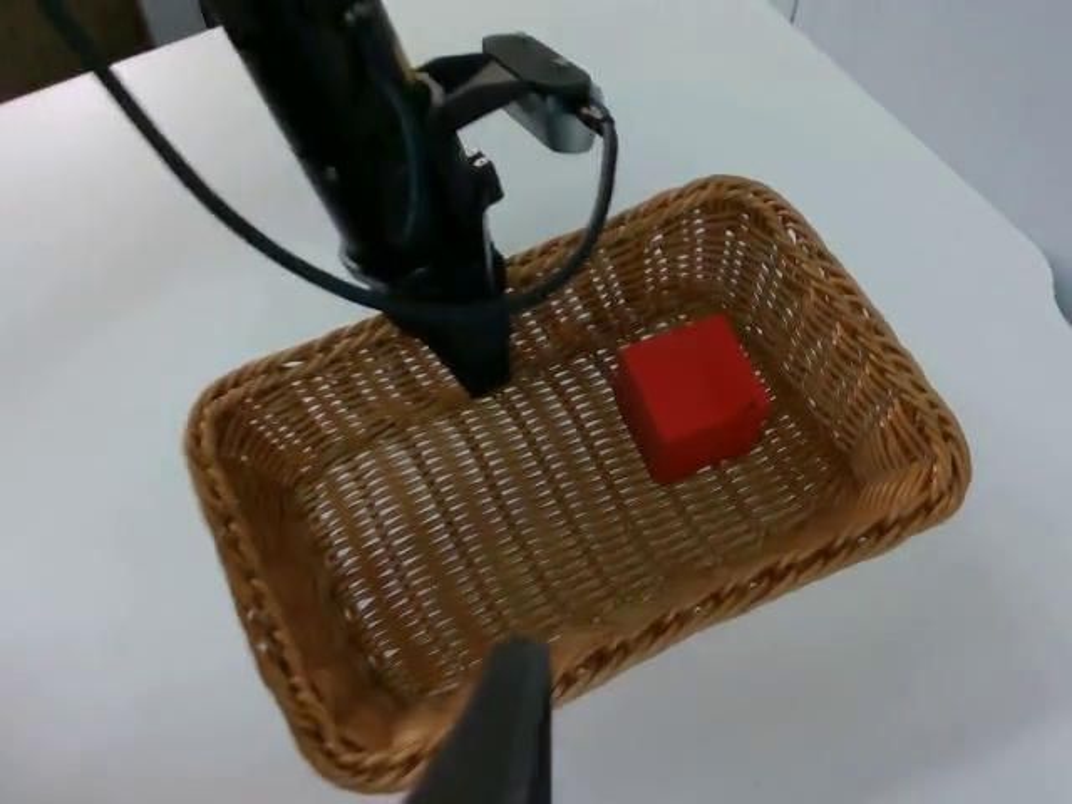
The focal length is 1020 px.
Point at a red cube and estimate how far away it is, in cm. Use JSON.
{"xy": [692, 396], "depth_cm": 51.7}
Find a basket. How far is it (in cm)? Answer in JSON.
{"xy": [932, 439], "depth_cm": 46.3}
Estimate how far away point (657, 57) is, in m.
0.760
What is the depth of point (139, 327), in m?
0.626
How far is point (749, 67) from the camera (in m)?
0.757
